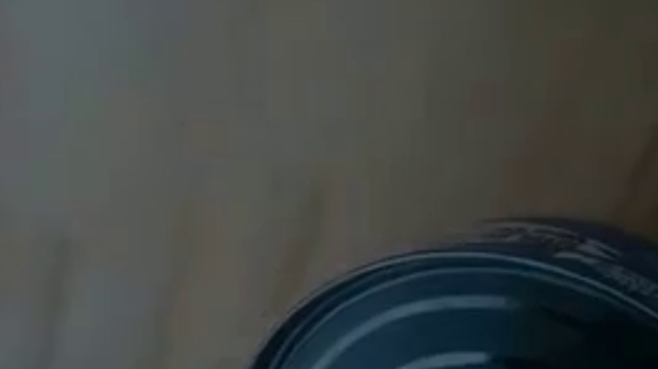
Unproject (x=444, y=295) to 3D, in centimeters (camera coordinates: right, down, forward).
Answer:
(1.4, 1.4, 9.9)

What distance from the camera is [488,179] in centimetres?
12.3

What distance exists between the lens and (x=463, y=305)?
0.097 meters

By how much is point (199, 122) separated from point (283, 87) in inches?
0.72

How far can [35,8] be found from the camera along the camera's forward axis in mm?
160

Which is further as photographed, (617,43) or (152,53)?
(152,53)

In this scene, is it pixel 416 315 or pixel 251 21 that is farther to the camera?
pixel 251 21

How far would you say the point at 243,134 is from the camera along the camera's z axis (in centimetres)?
14.4

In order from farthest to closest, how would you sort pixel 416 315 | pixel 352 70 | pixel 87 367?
pixel 87 367 → pixel 352 70 → pixel 416 315

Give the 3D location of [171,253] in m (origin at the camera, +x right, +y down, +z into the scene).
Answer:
(-0.029, 0.013, 0.155)

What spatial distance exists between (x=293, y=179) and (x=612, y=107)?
5.5 centimetres

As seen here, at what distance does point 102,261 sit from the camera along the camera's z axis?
16.3 centimetres

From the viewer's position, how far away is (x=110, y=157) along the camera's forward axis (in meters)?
0.158

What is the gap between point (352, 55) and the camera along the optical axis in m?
0.131

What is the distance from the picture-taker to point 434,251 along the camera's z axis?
102 mm

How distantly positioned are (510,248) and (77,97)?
9.5cm

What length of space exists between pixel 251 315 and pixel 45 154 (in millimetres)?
52

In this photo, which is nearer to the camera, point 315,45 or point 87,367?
point 315,45

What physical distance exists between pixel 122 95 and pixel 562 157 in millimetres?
81

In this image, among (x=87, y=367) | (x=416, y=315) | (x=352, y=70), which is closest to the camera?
(x=416, y=315)

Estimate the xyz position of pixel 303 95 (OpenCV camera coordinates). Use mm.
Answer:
(-4, -14, 137)

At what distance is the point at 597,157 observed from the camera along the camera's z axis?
115 mm
